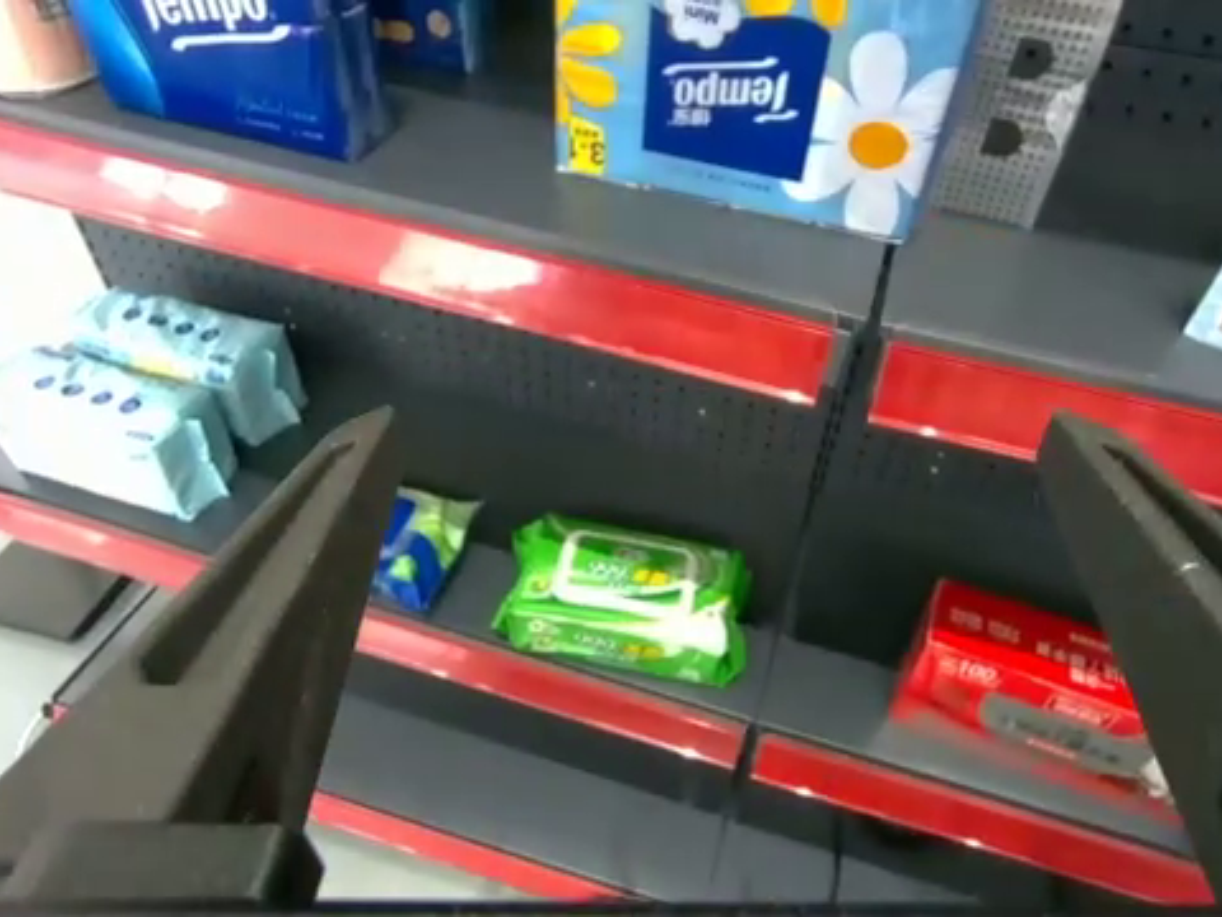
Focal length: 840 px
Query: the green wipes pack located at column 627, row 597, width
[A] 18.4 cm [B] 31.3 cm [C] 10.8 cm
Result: C
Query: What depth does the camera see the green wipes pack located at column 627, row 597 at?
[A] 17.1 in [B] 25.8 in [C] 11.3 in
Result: B
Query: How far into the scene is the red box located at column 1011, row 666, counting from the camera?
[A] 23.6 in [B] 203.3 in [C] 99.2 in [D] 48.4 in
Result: A
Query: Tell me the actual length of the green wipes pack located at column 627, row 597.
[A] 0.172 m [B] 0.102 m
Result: A
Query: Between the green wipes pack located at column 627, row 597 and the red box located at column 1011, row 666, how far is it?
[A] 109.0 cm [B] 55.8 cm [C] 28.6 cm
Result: C
